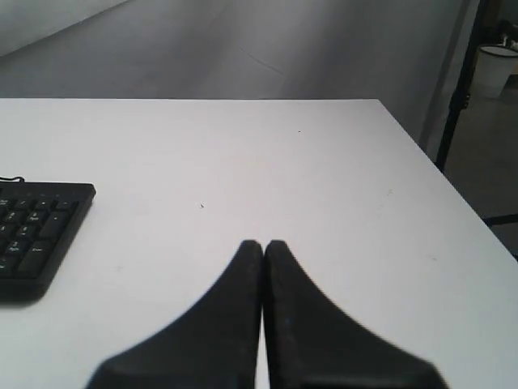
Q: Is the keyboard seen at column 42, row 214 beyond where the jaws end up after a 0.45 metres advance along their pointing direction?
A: no
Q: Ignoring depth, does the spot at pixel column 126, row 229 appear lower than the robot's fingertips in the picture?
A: no
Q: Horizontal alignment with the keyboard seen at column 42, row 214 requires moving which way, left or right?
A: left
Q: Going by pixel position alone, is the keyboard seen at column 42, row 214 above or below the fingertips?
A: above
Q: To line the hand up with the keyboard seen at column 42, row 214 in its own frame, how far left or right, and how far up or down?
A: left 0.198 metres, down 0.088 metres
